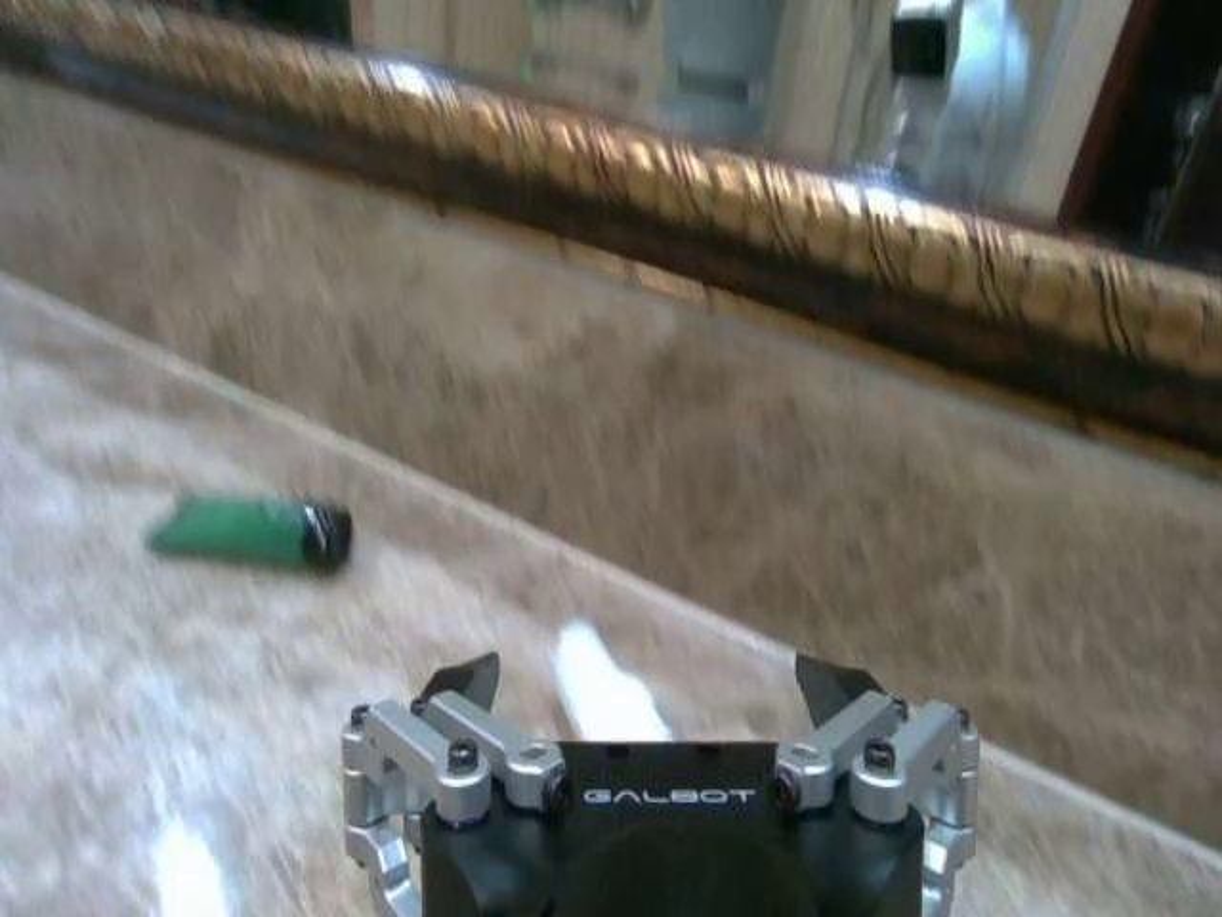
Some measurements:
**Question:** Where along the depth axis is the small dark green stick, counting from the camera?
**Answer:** 318 millimeters

